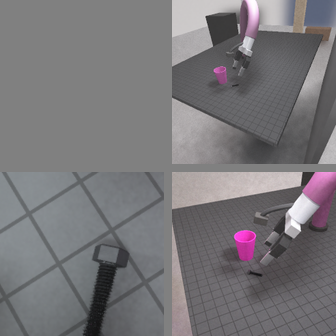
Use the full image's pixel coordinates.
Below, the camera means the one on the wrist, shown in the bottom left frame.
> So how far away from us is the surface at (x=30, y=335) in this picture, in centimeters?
19.9 cm
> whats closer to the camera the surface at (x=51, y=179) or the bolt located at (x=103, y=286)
the bolt located at (x=103, y=286)
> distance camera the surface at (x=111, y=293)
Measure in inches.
7.6 in
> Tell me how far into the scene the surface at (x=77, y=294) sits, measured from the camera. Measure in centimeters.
19.8 cm
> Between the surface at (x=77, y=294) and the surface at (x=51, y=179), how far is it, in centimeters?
6.6 cm
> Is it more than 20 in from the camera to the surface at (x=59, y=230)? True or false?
false
